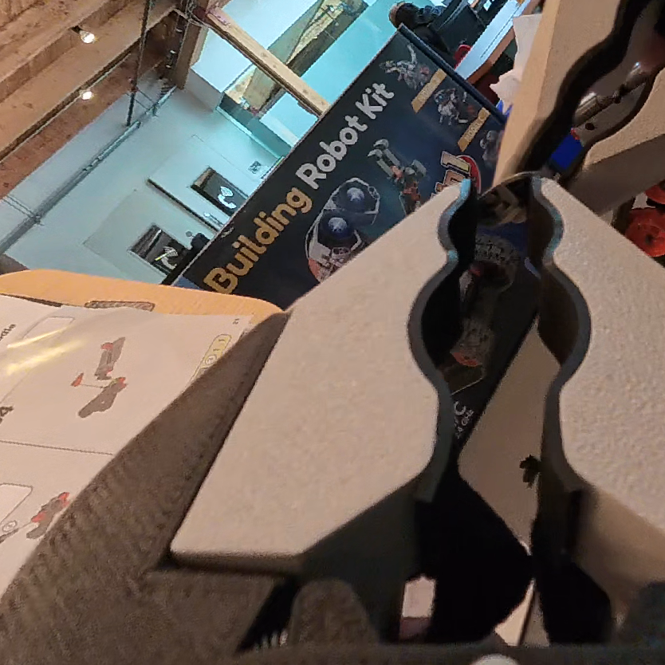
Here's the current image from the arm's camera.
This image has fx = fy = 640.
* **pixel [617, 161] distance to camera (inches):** 5
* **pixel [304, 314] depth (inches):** 4
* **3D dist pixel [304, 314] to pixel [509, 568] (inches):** 11
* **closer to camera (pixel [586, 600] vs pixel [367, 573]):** pixel [367, 573]
